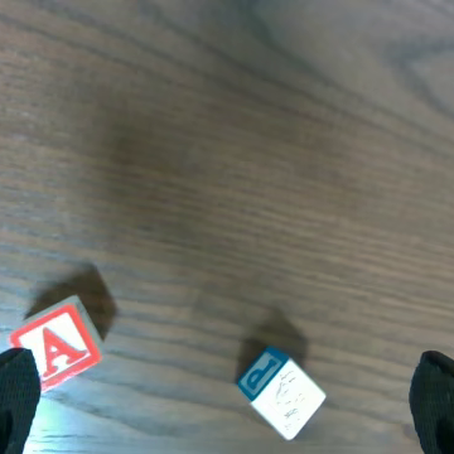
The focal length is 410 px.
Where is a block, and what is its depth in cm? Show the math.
Pixel: (275, 384)
Edge pixels: (254, 364), (308, 419)
Apparent size = √((308 − 254)² + (419 − 364)²) = 77 px
Actual size ≈ 3.9 cm
Depth = focal length × actual size / apparent size = 410 × 3.9 / 77 = 20.8 cm
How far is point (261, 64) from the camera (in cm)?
24.6
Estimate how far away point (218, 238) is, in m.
0.234
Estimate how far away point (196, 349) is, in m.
0.228
